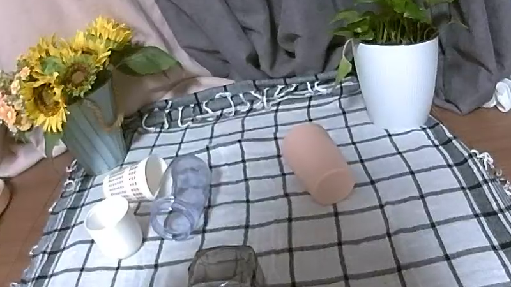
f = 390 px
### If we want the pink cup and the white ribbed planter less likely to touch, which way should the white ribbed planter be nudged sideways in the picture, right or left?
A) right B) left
A)

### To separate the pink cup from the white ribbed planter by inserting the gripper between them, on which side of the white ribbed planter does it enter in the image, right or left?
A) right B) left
B)

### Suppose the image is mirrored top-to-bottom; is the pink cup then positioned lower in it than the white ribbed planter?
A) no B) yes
A)

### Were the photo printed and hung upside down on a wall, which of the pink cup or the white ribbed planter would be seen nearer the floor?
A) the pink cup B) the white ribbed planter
B)

